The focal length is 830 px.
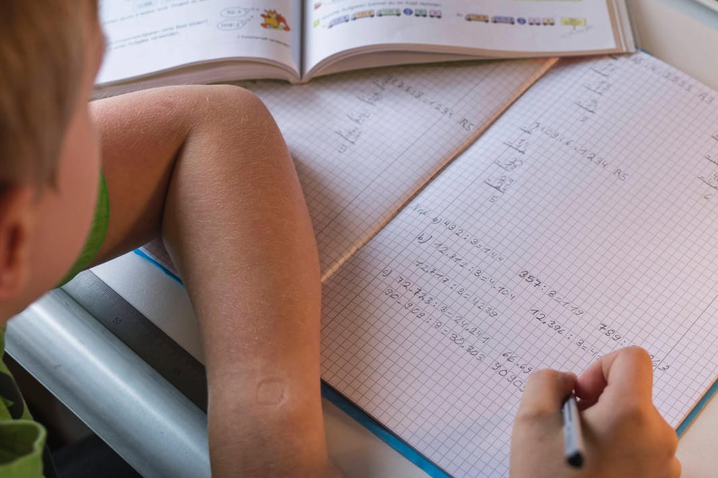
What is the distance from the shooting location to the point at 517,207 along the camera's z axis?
2.21ft

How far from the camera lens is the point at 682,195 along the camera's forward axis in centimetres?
67

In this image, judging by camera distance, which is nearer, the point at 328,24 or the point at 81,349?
the point at 81,349

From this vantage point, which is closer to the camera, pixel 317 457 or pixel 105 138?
pixel 317 457

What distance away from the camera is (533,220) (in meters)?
0.67

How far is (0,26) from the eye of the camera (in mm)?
338

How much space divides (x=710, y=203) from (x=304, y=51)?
0.39 metres

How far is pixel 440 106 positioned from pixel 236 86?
19cm

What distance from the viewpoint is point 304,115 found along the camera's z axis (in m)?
0.76

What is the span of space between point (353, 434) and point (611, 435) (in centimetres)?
18

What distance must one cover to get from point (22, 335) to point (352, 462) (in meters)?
0.28

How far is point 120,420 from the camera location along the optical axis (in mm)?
613

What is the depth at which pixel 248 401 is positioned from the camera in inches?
22.9

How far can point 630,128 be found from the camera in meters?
0.71

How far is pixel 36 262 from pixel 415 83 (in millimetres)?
437

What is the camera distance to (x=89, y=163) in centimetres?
45

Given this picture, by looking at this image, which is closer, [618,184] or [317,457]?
[317,457]

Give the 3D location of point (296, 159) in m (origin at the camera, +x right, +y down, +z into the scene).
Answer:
(-0.05, -0.07, 0.73)

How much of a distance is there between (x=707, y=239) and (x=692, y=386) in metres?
0.13

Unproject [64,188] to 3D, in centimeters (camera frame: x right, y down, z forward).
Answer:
(-15, -3, 43)

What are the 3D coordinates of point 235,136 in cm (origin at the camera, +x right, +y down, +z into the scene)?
(-10, -8, 70)
